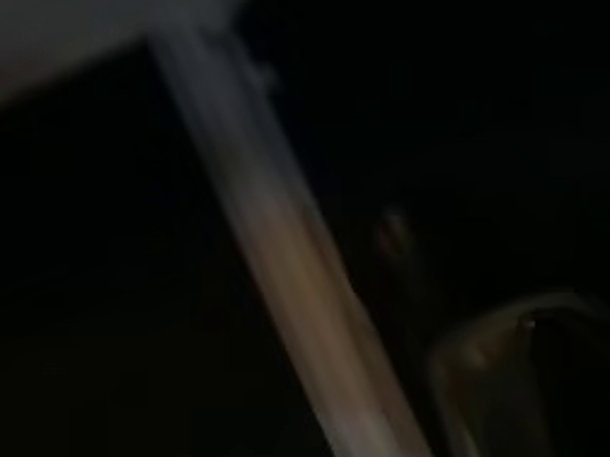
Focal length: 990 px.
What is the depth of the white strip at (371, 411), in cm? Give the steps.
True span: about 6.0 cm
Endpoints: (325, 432), (403, 398)
Span in pixels = sqrt((403 - 325)^2 + (432 - 398)^2) = 85 px
Distance = focal length * true span / span in pixels = 990 * 6.0 / 85 = 69.9 cm
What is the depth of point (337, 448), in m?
0.70
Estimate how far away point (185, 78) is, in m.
0.69
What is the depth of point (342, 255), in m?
0.69
